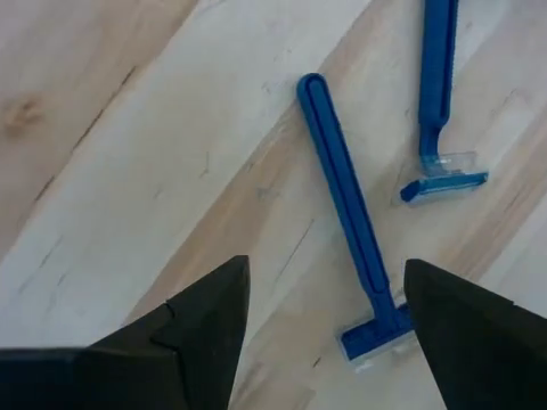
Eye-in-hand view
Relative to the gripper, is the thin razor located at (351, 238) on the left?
No
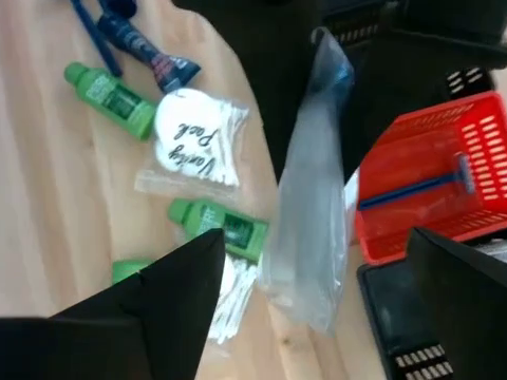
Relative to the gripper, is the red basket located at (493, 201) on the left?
No
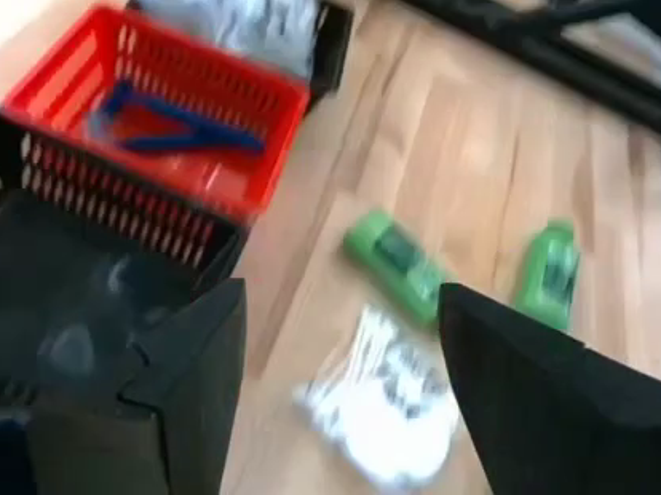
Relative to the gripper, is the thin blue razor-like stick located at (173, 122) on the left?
Yes
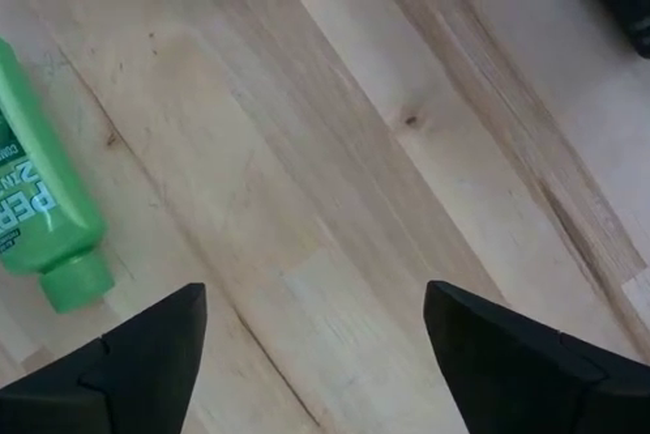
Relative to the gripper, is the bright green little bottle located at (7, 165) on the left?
Yes
